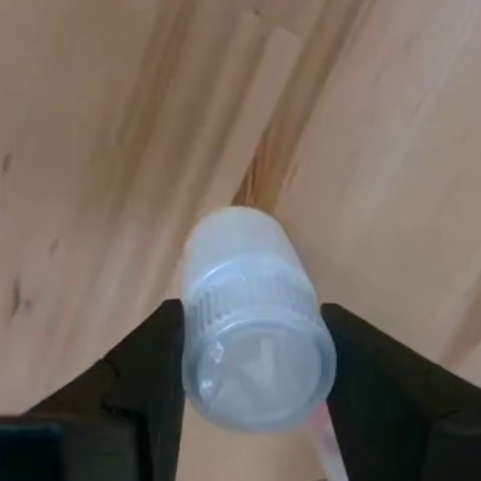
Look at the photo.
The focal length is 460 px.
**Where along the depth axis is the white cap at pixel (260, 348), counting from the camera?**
3.6 inches

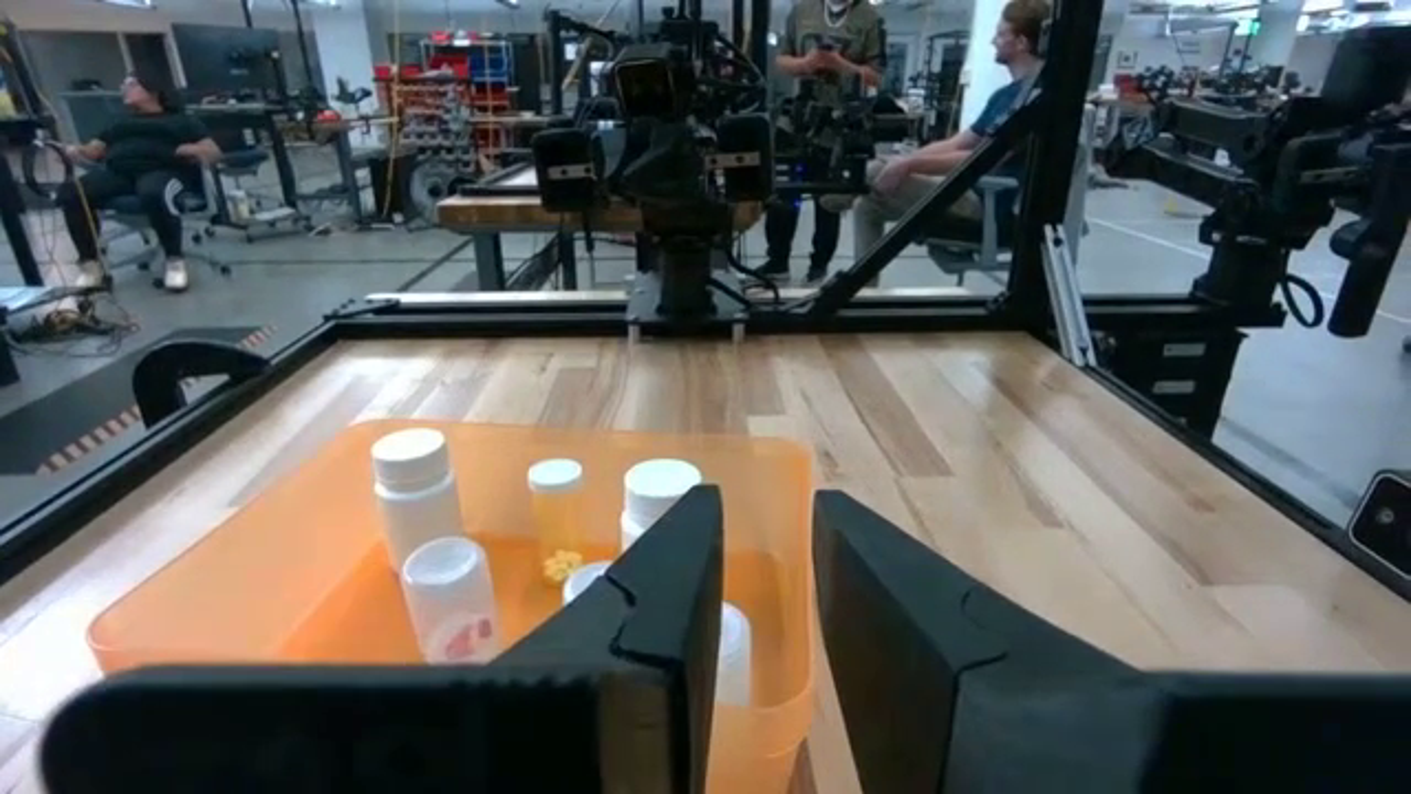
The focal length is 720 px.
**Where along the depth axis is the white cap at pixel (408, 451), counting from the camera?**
14.3 inches

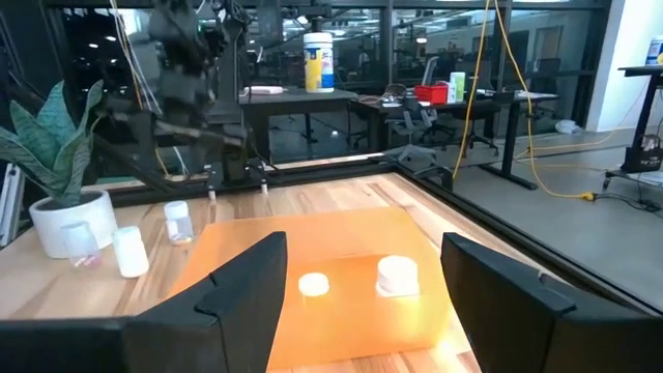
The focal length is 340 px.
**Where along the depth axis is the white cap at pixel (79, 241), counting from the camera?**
18.4 inches

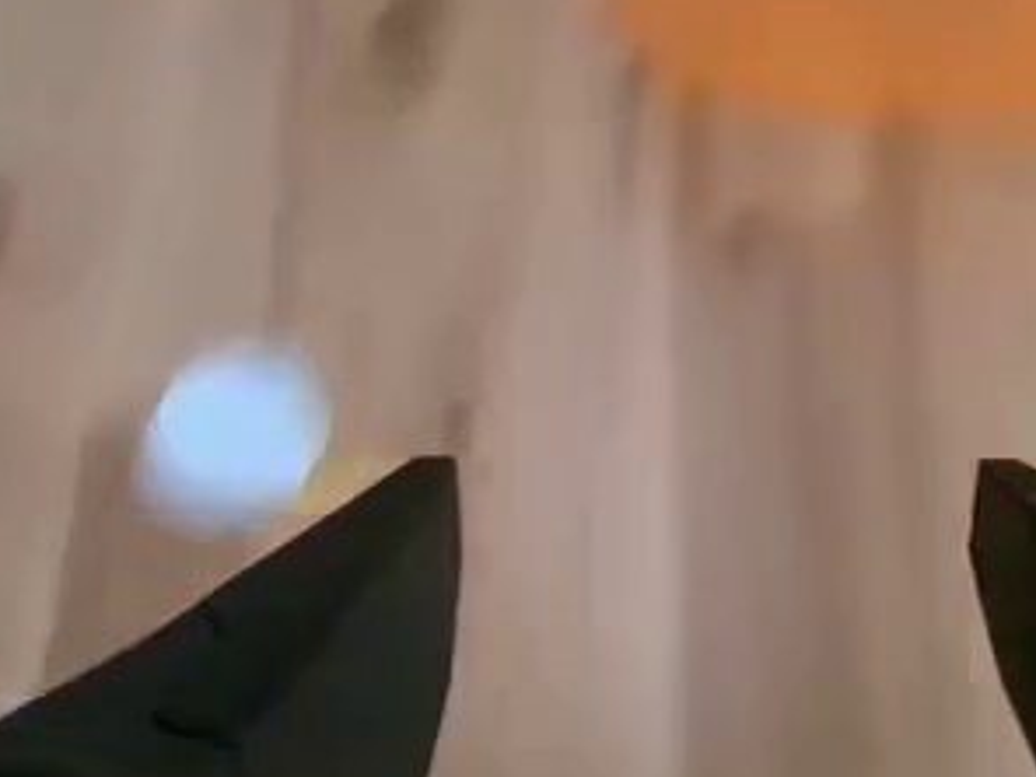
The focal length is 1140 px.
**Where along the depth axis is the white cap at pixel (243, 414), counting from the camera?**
9.8 inches

